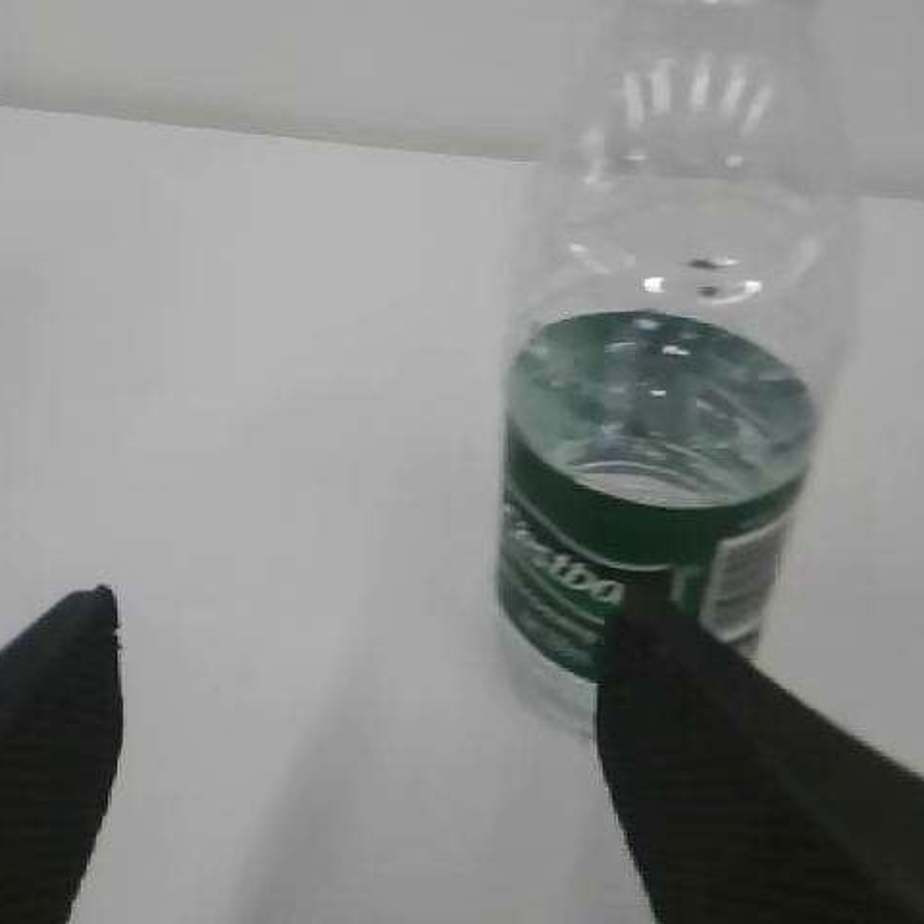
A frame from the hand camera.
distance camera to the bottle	43.6 cm.
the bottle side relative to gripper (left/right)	Right.
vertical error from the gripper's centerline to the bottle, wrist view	Up: 2.3 cm.
